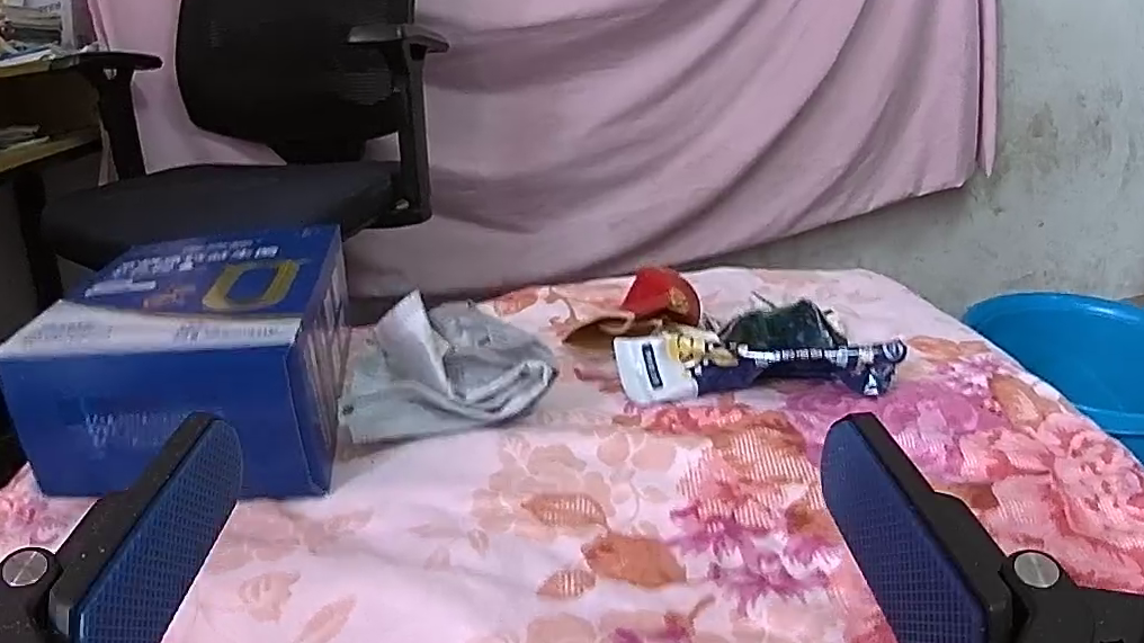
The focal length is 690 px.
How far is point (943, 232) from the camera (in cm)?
139.1
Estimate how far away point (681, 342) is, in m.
0.354
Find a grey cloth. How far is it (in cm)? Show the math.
Pixel: (448, 369)
Edge pixels: (348, 375), (546, 345)
Span in the image = √((546 − 348)² + (375 − 345)²) = 200 px
True span ≈ 9.7 cm
Distance = focal length × true span ÷ span in the image = 690 × 9.7 ÷ 200 = 33.5 cm
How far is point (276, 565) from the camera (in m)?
0.204
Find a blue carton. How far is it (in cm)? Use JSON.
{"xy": [235, 329], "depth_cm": 25.9}
